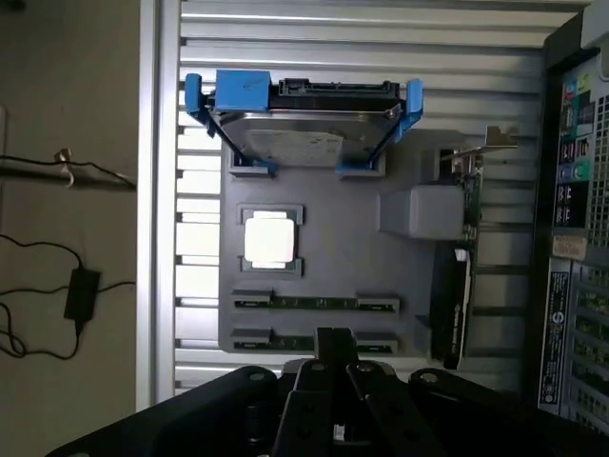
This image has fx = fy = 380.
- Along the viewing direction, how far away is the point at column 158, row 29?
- 0.34 meters
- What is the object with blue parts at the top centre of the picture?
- A hard drive in a blue-sided bracket
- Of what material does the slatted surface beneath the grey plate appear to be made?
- The slatted surface appears to be made of metal, probably aluminium.
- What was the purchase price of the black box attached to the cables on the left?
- The photo cannot show this.
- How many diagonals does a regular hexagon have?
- A regular hexagon has nine diagonals.
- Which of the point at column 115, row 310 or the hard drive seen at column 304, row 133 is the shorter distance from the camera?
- the hard drive seen at column 304, row 133
